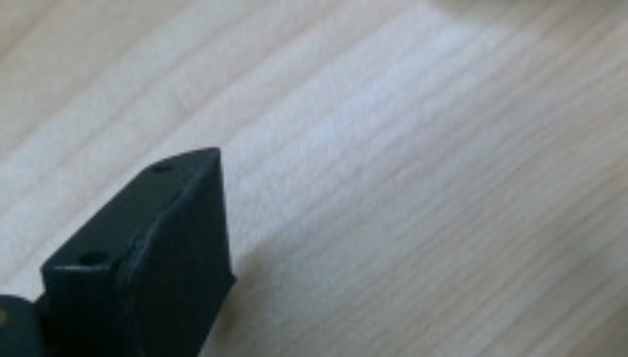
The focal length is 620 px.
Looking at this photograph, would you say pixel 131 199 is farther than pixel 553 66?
No

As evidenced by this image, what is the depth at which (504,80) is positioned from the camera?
12.1 centimetres

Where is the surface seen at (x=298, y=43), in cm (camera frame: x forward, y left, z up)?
(13.0, 0.3, 2.8)

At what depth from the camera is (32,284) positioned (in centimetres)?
11.1

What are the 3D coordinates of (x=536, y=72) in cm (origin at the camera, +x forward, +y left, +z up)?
(12.1, -4.5, 2.2)

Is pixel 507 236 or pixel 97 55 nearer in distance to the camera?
pixel 507 236

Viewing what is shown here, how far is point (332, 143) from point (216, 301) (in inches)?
1.50

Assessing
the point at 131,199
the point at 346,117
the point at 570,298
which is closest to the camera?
the point at 131,199

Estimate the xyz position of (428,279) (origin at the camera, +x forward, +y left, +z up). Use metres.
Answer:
(0.104, -0.020, -0.017)

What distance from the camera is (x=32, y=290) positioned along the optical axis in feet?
0.364

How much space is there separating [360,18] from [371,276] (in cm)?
5.7

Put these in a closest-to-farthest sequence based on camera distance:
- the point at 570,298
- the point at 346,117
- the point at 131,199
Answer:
the point at 131,199
the point at 570,298
the point at 346,117

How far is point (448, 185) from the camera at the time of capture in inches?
4.41

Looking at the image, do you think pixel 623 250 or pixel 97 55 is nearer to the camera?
pixel 623 250

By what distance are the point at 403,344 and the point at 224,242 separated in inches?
1.32

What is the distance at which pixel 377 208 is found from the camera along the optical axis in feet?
0.366

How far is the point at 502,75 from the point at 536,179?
0.024 metres

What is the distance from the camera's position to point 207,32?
13.3cm

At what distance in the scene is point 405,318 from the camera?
10.2 centimetres

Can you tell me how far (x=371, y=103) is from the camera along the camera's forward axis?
0.121 meters

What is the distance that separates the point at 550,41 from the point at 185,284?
9.0 cm

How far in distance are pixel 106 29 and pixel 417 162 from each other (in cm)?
7.2

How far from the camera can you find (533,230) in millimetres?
106
